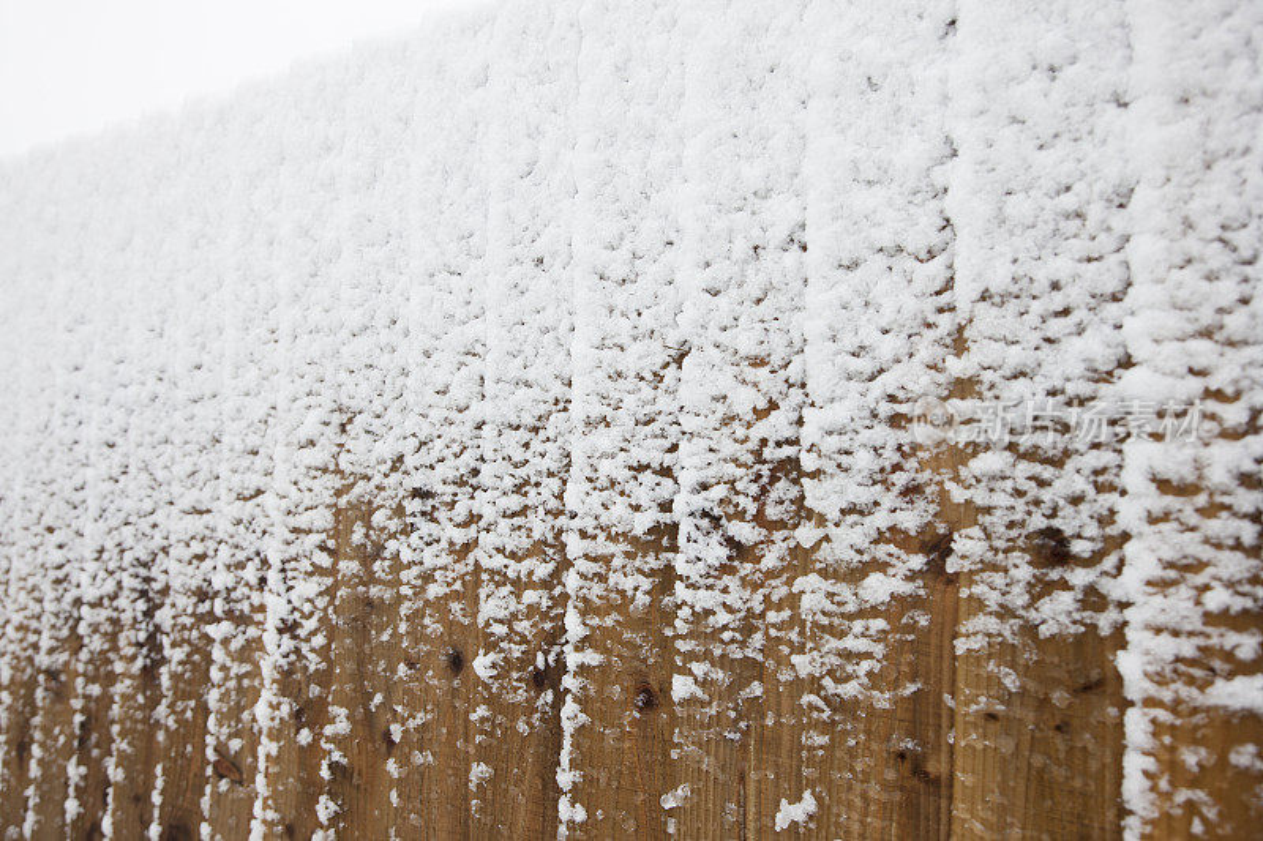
Question: Compute the norm of the vector from the wooden plank located at [442, 442] to pixel [946, 371]. [centimetres]
Answer: 37.5 centimeters

Question: Compute the norm of the vector from pixel [1036, 120] to pixel [1058, 442]. [centimetres]
Answer: 19.4 centimeters

Question: From the camera's viewpoint, is pixel [1036, 120] closer in than the wooden plank located at [442, 442]?
Answer: yep

Question: Give the depth of pixel [1058, 442] relative to the camera. [centimetres]
Answer: 42.6 centimeters

